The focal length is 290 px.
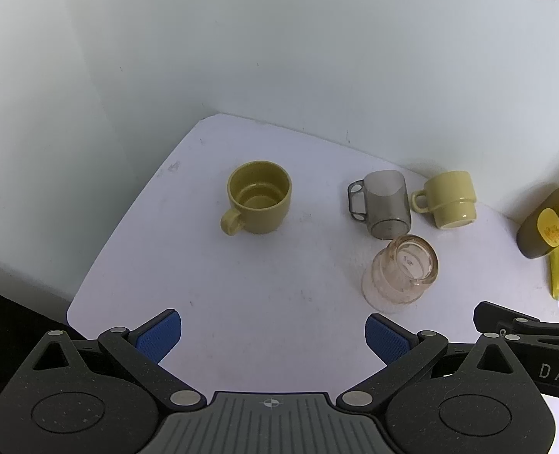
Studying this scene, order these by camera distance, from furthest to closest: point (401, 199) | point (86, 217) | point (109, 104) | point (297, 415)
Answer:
point (86, 217)
point (109, 104)
point (401, 199)
point (297, 415)

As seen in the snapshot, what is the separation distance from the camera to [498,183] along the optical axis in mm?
441

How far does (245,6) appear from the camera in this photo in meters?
0.358

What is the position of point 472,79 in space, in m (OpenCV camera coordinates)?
(0.290, -0.225, 0.321)

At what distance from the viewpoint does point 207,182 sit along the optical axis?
482mm

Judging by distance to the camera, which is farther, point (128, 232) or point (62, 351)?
point (128, 232)

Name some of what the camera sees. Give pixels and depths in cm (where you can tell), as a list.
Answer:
- smoky grey glass mug (385, 203)
- pale yellow mug (450, 200): 39.7 cm
- clear pinkish glass (400, 273)
- yellow label (550, 223)
- olive mug (258, 196): 44.5 cm

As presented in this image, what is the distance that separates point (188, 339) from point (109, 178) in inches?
27.56

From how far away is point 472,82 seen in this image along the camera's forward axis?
1.068ft

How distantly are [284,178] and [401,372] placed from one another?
0.351 meters

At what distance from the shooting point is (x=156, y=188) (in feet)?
1.559

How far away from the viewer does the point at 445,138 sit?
0.431 m

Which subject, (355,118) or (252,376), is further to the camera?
(355,118)

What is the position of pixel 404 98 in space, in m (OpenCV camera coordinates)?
(0.203, -0.210, 0.407)

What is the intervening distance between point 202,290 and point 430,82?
46.3 centimetres

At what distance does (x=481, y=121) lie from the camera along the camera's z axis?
0.369 m

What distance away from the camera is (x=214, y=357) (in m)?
0.342

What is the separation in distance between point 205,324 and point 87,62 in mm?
697
